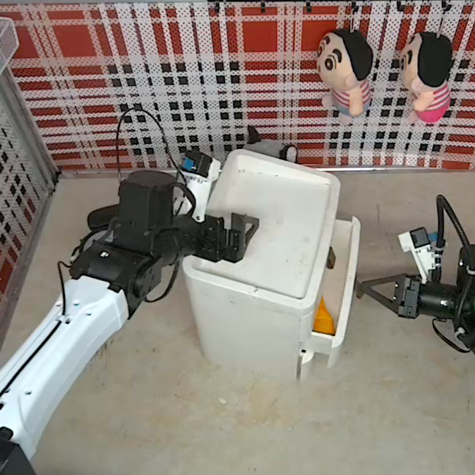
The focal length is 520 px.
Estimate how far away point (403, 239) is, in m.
0.87
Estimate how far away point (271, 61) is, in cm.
106.4
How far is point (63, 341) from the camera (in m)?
0.49
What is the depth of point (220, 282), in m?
0.73
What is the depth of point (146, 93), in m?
1.12
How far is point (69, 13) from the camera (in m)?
0.96
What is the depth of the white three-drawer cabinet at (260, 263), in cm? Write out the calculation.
Opposite edges: (236, 366), (284, 160)
Actual size ≈ 38.2 cm
Size in the image = √((284 − 236)² + (366 − 160)²) = 212 px
Distance = focal length × actual size ÷ size in the image = 520 × 38.2 ÷ 212 = 93.7 cm
